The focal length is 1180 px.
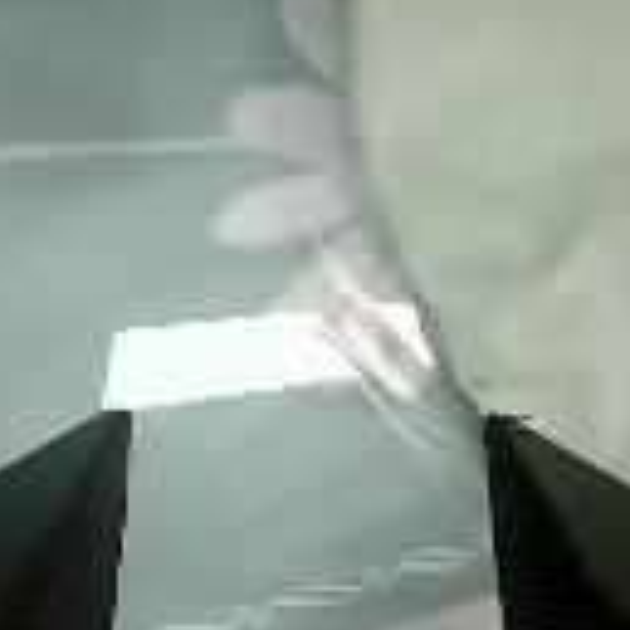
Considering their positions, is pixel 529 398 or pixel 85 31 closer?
pixel 85 31

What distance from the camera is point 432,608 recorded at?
311mm

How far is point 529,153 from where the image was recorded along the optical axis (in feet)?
0.840

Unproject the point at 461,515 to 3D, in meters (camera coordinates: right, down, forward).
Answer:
(0.037, 0.051, 0.300)

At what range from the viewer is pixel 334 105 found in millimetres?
221

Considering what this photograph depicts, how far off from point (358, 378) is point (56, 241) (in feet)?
0.268

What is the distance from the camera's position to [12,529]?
90 mm

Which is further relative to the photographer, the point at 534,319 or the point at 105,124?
the point at 534,319

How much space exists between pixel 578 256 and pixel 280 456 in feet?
0.289

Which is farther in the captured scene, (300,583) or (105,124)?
(300,583)

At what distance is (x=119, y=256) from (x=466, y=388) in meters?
0.102

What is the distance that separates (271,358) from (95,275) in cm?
4.6

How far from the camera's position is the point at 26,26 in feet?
0.599

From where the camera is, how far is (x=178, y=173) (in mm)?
209

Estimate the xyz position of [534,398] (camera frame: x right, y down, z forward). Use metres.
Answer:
(0.055, 0.021, 0.295)

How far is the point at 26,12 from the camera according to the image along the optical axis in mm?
182

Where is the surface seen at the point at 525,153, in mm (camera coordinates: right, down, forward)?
(46, -35, 255)

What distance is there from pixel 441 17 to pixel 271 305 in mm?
66

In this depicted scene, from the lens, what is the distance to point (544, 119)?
25.4cm

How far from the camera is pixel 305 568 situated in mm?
274

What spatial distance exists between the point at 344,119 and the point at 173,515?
0.291ft
